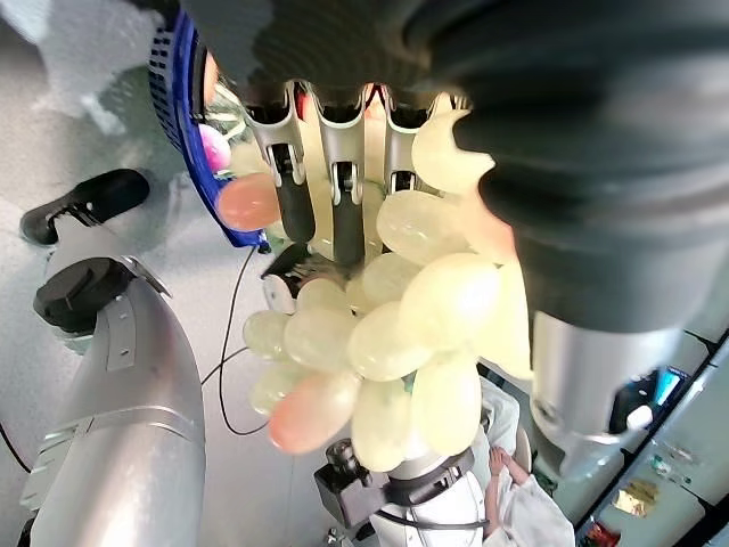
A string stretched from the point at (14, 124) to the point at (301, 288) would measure 26.9 in.
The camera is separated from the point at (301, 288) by 6.0 in.
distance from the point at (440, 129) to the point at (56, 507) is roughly 12.0 in
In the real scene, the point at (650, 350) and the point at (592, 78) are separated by 1.9 in, point to point.
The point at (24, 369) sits 27.3 in from the camera.
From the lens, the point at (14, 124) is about 20.7 in away.
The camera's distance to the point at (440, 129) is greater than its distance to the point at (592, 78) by 2.3 in.
